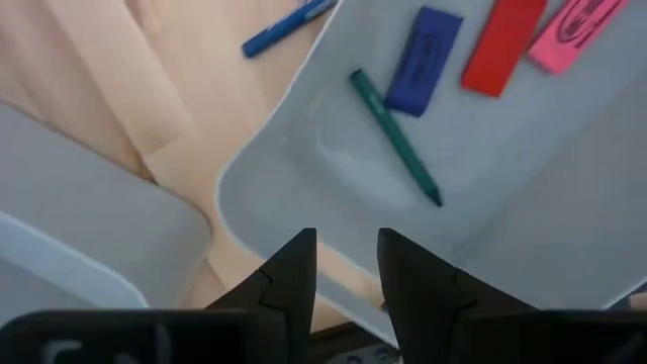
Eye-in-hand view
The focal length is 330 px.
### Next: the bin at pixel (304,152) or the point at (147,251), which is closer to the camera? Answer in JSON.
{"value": "point at (147,251)"}

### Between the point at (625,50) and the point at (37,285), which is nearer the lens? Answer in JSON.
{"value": "point at (625,50)"}

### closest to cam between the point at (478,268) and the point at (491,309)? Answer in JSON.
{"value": "point at (491,309)"}

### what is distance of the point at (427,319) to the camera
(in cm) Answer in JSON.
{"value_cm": 7.2}

